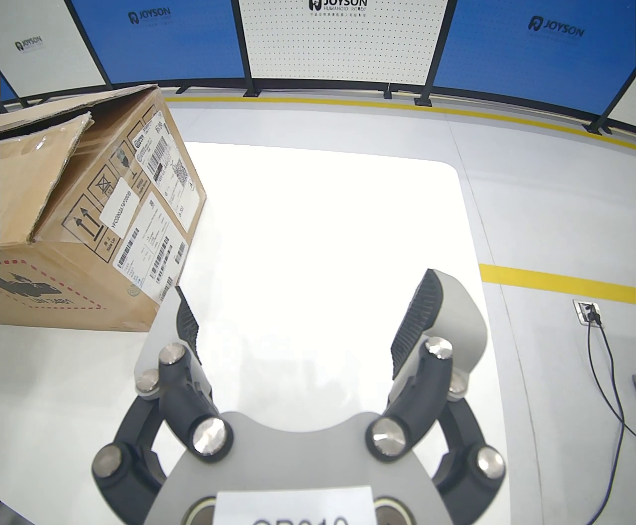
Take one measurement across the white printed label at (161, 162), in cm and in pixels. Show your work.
Real size ≈ 13.3 cm
Edge pixels: (144, 125), (190, 225)
Size in pixels = √((190 − 144)² + (225 − 125)²) = 110 px
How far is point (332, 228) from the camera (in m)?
0.353
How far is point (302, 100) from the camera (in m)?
2.065
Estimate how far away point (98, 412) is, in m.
0.231
